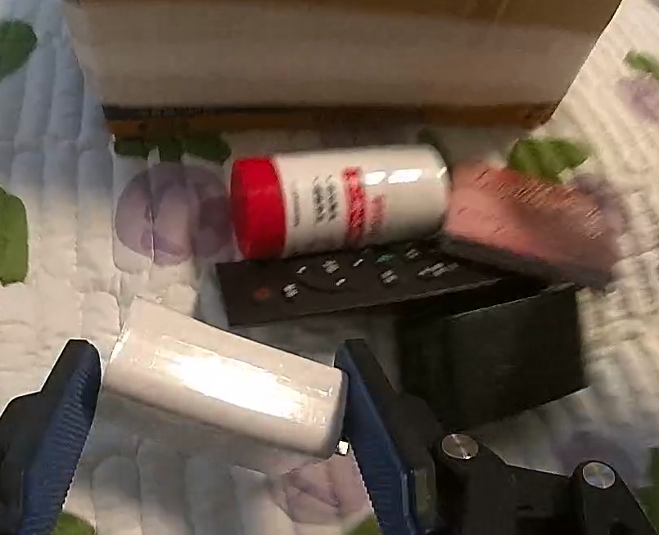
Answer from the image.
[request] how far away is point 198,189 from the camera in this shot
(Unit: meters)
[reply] Its depth is about 0.191 m.
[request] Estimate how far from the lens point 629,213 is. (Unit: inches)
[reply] Maybe 8.1 in.
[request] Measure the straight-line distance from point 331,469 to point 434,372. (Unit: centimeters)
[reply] About 4.5 cm apart.
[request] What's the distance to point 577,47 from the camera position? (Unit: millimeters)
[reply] Estimated at 180 mm.
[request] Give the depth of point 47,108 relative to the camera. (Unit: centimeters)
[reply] 18.7 cm or so.
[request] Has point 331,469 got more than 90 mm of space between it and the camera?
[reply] yes
